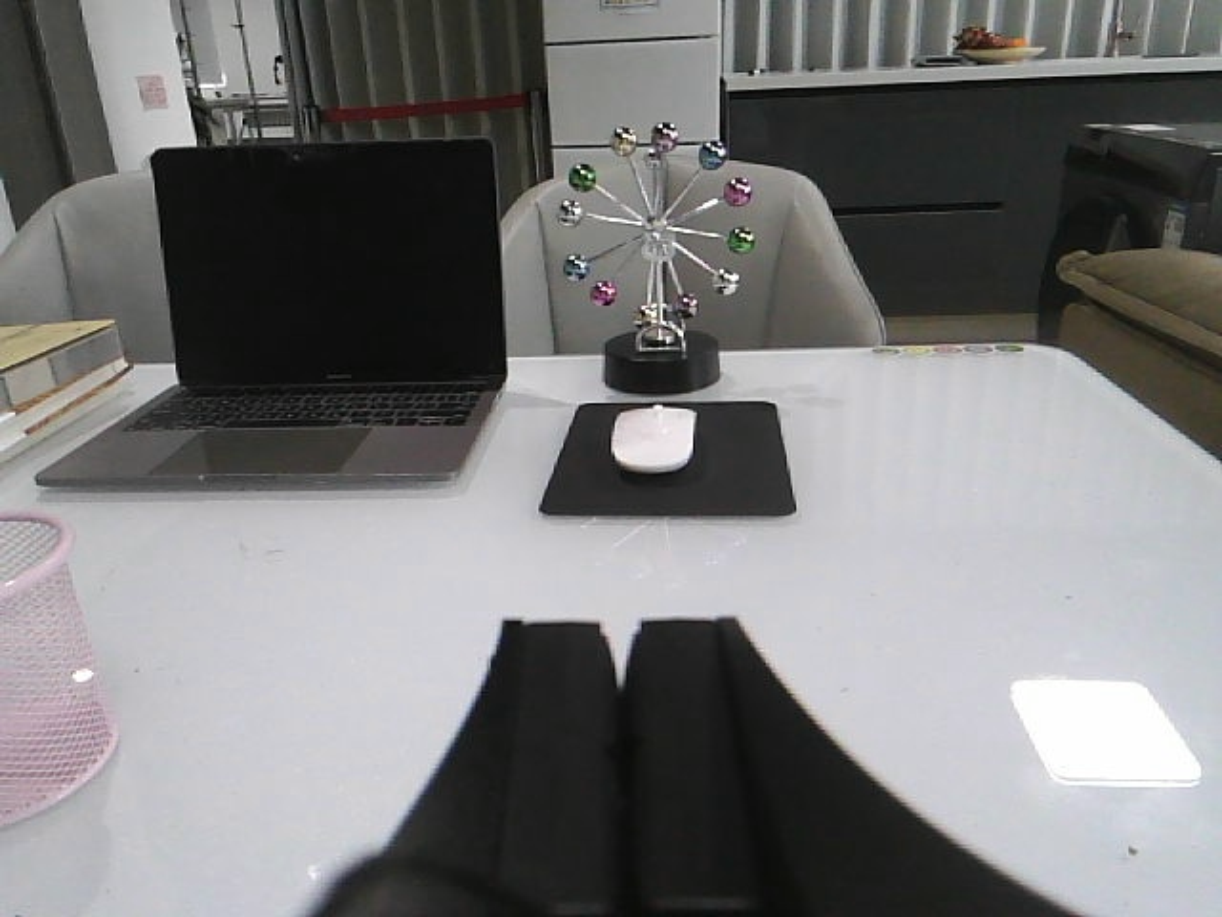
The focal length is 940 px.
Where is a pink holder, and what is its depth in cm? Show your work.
Pixel: (41, 660)
Endpoints: (59, 522), (59, 801)
Span in the image = 801 - 522 = 279 px
Physical span ~ 11.1 cm
Depth = focal length * physical span / span in the image = 940 * 11.1 / 279 = 37.4 cm
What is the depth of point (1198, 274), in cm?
132.2
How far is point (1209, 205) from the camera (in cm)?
152.4
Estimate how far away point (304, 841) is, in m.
0.36
